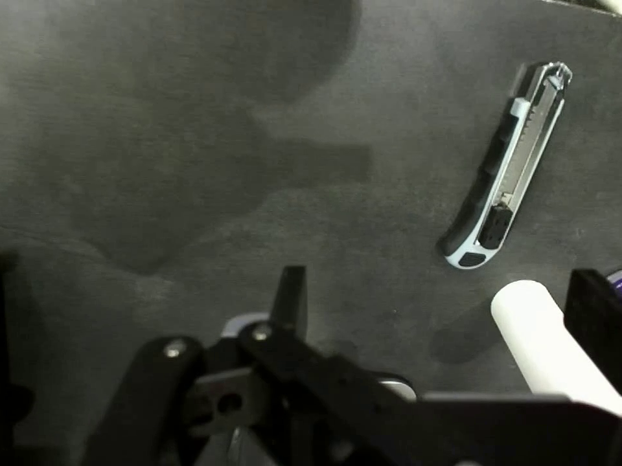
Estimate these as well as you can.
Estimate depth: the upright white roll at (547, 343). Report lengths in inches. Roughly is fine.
13 inches
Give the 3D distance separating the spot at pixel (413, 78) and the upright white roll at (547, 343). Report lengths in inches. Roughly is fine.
9 inches
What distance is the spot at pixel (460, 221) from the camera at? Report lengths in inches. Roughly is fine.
14 inches
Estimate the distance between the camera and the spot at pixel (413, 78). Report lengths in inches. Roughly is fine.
12 inches
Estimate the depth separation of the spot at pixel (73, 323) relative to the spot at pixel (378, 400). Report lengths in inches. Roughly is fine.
13 inches
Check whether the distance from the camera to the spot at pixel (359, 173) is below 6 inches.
no
